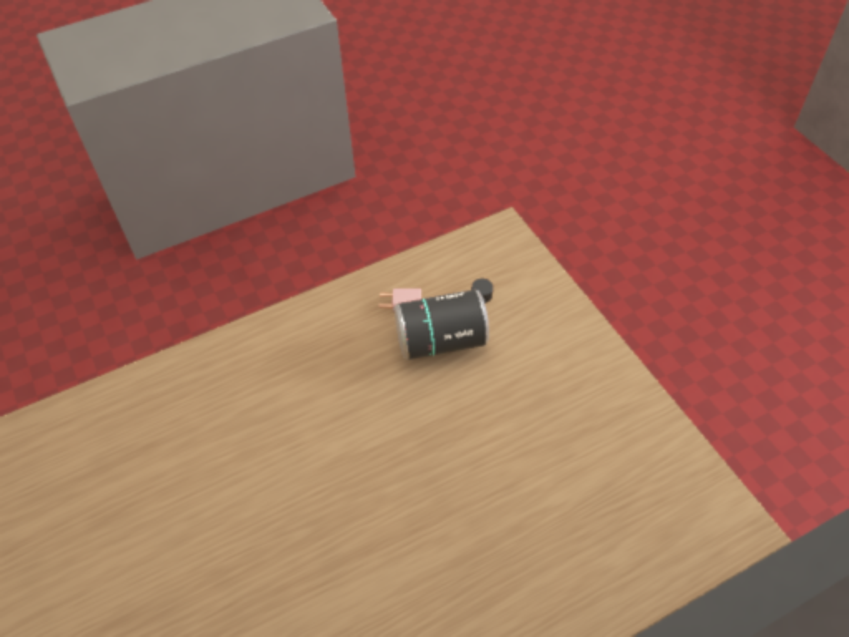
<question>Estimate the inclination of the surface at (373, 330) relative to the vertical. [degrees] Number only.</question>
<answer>90</answer>
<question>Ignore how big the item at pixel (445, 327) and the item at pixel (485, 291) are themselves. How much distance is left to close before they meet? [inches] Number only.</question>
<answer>0.8</answer>
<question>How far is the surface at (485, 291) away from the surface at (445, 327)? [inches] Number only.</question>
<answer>4.6</answer>
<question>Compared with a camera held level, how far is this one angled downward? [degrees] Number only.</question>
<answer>53</answer>
